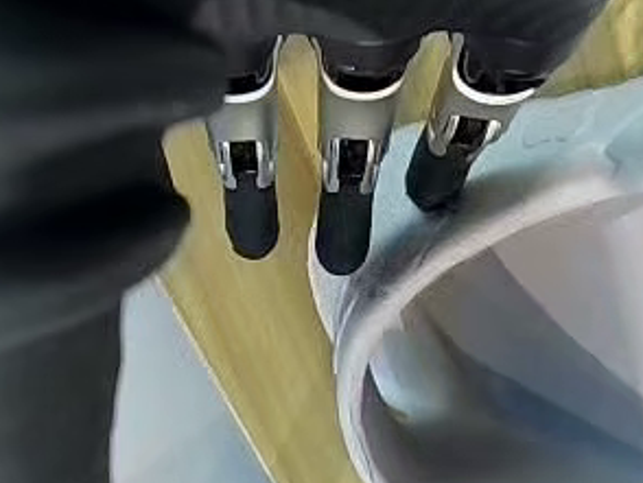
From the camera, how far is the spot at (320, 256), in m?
0.167
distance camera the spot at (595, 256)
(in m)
0.168
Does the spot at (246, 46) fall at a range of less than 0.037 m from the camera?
no
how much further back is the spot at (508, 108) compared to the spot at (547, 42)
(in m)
0.033
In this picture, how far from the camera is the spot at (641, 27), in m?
0.167
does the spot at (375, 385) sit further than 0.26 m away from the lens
no
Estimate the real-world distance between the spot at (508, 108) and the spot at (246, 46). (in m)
0.051
